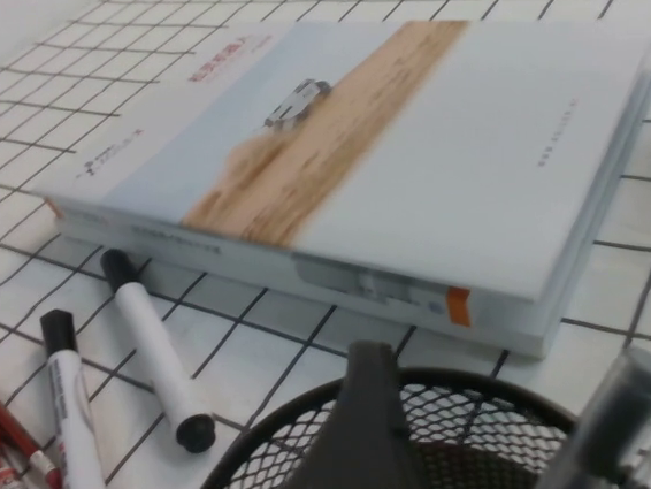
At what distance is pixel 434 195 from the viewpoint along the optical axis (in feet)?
0.989

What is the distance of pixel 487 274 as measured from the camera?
259 mm

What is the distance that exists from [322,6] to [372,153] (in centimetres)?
29.8

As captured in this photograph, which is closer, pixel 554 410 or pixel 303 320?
pixel 554 410

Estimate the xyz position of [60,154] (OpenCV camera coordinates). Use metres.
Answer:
(-0.192, -0.065, 0.502)

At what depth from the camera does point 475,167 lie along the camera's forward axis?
0.309m

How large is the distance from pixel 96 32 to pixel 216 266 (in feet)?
1.453

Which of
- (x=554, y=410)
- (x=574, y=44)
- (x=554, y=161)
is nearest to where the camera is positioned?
(x=554, y=410)

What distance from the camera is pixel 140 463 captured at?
0.904 ft

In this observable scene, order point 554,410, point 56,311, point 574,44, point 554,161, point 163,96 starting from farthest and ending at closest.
point 163,96 > point 574,44 > point 56,311 > point 554,161 > point 554,410

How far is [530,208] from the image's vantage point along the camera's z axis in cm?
28.0

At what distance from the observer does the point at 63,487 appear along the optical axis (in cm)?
26.1

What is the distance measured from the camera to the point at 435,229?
0.284m

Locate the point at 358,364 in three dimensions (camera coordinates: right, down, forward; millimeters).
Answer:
(5, 18, 105)

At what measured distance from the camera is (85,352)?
1.092 feet

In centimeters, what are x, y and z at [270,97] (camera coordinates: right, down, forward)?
(-3.2, -8.7, 41.2)

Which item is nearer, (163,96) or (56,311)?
(56,311)

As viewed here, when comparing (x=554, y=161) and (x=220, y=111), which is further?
(x=220, y=111)

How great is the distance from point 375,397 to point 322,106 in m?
0.309

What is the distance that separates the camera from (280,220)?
1.030 feet

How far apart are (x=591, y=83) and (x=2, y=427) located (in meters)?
0.311

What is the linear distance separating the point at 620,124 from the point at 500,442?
0.687ft

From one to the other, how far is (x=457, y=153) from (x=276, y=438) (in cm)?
19.9
